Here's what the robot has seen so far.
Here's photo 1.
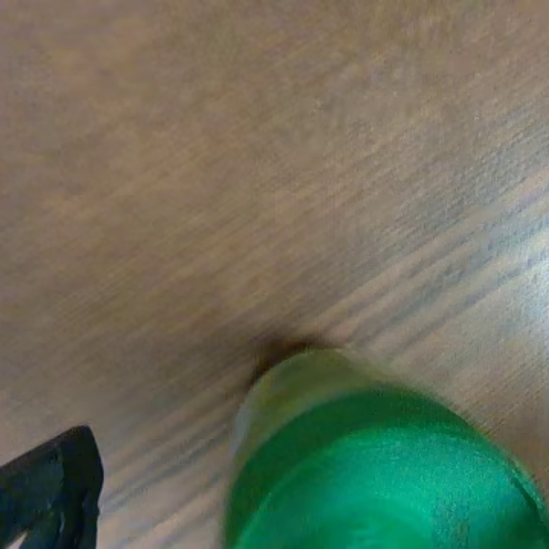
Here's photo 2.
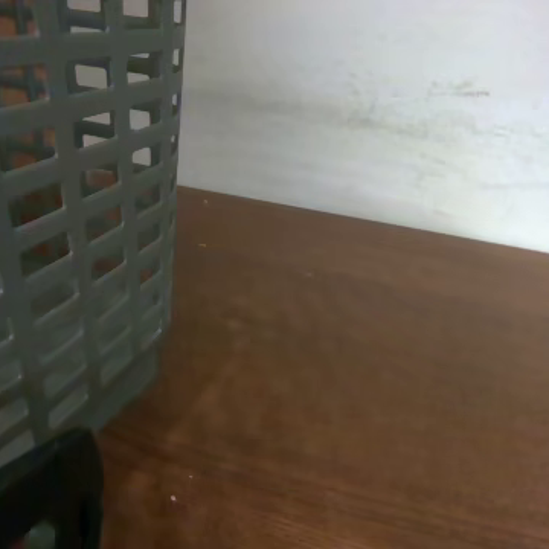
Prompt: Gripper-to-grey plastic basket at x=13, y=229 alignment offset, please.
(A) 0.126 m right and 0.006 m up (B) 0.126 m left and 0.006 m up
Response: (B)

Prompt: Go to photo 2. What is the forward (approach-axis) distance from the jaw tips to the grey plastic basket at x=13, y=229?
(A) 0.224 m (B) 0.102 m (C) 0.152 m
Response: (B)

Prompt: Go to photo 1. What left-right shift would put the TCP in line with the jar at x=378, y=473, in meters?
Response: 0.006 m right

